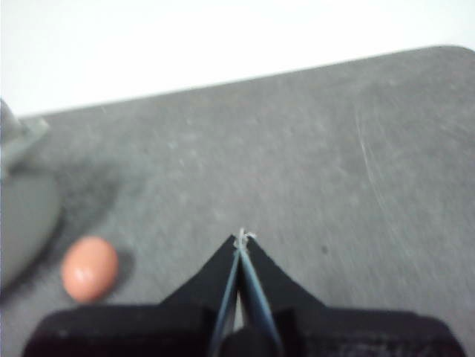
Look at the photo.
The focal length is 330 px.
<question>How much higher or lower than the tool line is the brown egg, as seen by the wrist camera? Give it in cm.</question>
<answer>down: 9</answer>
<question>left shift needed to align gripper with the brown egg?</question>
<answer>Yes.</answer>
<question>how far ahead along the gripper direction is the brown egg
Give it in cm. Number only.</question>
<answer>12</answer>
